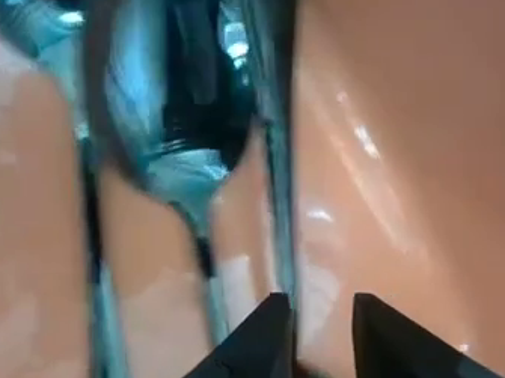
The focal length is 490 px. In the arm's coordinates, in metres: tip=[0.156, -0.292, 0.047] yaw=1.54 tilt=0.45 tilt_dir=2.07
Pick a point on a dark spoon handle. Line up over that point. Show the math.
Dark spoon handle: pixel (273, 185)
Going straight down, the gripper lands at: (254, 274)
Offset right in the picture ≈ 0.005 m
Offset up in the picture ≈ 0.027 m
Picture right, in the arm's axes = (cos(yaw), sin(yaw)) = (cos(1.54), sin(1.54)) = (0.031, 1.000)
Picture up, in the arm's axes = (-sin(yaw), cos(yaw)) = (-1.000, 0.031)
Move = offset right × picture right + offset up × picture up = 0.005 × (0.031, 1.000) + 0.027 × (-1.000, 0.031) = (-0.027, 0.006) m
Target = tip + move = (0.156, -0.292) + (-0.027, 0.006) = (0.129, -0.286) m
Distance to move = √((-0.027)² + 0.006²) = 0.028 m
Lined up to begin with (within 0.02 m)? 0.028 ≥ 0.02, so no
